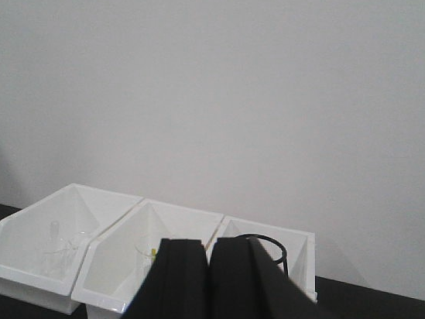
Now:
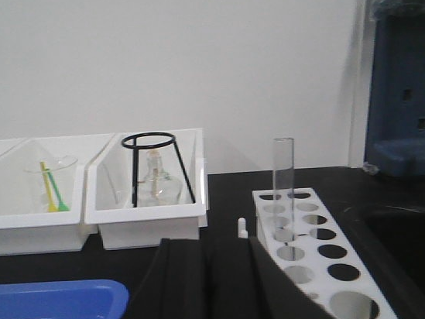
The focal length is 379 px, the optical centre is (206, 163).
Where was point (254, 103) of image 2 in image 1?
[378, 218]
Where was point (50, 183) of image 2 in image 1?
hidden
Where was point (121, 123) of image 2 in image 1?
[231, 201]
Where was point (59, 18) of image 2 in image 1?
[199, 95]
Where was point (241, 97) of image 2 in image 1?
[364, 209]
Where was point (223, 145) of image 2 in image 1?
[331, 251]
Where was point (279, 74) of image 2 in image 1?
[416, 196]
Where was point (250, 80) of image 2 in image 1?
[380, 193]
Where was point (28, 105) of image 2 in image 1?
[151, 164]
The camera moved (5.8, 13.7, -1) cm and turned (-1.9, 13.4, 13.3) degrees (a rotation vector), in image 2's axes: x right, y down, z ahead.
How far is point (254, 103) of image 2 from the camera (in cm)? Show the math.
Match in image 1: (378, 218)
Lens distortion: small
Without the rotation = (378, 218) rotated by (1.9, -13.4, -13.3) degrees = (286, 174)
Disparity in y = 174 - 103 = 71 px
Pixels from centre = 174 - 163 = 11 px
Depth = (focal length × move down - pixels from centre × move ahead) / disparity = (379 × 13.7 - 11 × (-1)) / 71 = (5192.3 - (-11)) / 71 = 5203.3 / 71 = 73.3 cm
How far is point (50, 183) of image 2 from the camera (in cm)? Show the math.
Match in image 1: hidden, so can't triangulate
Estimated depth ≈ 57.6 cm
